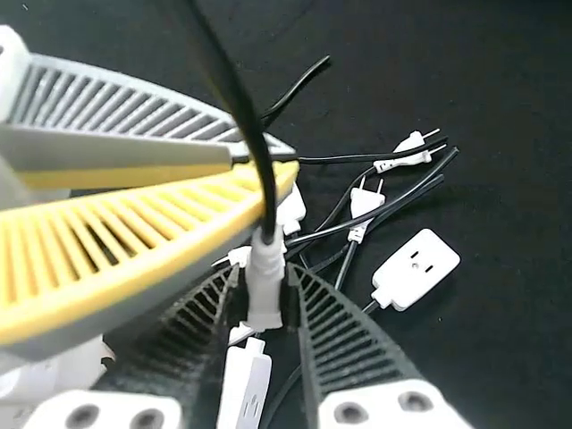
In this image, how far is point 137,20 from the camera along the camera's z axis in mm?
378

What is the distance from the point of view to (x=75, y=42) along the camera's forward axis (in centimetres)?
37.7

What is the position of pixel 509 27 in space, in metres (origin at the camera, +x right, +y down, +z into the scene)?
(0.192, -0.153, 0.342)

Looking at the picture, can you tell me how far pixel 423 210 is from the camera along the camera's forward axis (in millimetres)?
281

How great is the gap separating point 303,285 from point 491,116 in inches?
10.26

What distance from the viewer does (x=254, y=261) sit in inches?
4.39

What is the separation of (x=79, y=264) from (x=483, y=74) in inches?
13.40

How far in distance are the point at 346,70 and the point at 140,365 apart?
301 mm

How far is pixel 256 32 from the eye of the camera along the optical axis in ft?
1.173

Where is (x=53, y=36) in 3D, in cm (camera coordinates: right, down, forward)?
(-21.6, -16.4, 38.6)

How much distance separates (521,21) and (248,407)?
1.210ft

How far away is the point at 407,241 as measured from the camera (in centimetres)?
27.3

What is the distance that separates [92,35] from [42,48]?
0.167 ft

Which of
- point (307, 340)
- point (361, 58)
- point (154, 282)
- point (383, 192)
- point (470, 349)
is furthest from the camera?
point (361, 58)

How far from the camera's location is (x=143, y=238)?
0.074 metres

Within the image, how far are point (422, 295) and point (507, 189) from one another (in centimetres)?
9.9

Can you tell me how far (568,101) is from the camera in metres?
0.308

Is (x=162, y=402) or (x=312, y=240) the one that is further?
(x=312, y=240)

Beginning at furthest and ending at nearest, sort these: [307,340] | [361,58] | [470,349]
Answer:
1. [361,58]
2. [470,349]
3. [307,340]

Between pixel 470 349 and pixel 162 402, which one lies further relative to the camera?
pixel 470 349

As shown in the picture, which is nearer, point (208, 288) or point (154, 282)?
point (154, 282)

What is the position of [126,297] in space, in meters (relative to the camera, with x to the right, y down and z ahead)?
(-0.026, 0.015, 0.068)

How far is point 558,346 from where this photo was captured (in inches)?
9.50
